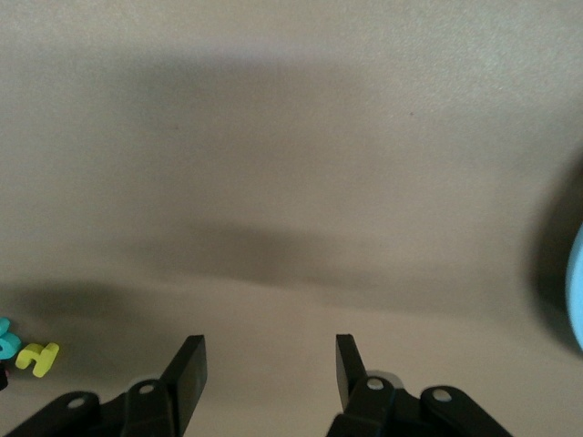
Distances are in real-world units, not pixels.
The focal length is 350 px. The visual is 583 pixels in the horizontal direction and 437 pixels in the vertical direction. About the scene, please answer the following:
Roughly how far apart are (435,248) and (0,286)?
30.3 centimetres

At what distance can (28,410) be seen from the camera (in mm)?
306

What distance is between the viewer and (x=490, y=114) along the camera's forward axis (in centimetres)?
17.9

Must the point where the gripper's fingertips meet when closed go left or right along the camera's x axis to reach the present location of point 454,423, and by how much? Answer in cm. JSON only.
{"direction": "right", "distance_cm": 5.3}

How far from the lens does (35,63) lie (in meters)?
0.19

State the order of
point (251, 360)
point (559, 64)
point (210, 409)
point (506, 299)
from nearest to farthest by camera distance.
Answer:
point (559, 64) < point (506, 299) < point (251, 360) < point (210, 409)

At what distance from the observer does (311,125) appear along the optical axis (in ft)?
0.62

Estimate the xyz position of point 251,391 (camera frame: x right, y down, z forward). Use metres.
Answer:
(-0.032, 0.133, 0.271)

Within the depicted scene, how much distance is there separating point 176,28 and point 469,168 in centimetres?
17.0

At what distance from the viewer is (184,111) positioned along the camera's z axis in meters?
0.19

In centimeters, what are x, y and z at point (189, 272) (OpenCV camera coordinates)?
(-6.9, 3.5, 23.3)

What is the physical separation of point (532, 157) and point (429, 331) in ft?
0.41

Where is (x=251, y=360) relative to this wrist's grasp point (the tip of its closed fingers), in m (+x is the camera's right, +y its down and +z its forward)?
(-0.020, 0.044, 0.095)

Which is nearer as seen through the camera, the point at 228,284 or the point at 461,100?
the point at 461,100

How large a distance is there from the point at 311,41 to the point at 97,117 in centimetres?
12.6

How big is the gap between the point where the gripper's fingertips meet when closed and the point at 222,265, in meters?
0.08

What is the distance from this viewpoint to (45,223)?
22.9 centimetres

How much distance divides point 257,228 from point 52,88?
13.9cm

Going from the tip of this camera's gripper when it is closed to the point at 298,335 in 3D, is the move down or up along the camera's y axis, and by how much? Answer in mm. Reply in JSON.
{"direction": "down", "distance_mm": 21}

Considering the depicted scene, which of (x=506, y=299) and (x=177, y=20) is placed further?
(x=506, y=299)

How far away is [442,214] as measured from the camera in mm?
202

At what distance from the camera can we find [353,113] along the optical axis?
0.18 m

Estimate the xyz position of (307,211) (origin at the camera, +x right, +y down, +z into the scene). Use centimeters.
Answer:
(0.8, -0.5, 20.9)

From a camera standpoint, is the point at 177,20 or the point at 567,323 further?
the point at 567,323

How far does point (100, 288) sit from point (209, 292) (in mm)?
78

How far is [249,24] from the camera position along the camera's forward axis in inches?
6.81

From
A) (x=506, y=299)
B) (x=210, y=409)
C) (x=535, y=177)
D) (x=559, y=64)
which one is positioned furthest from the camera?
(x=210, y=409)
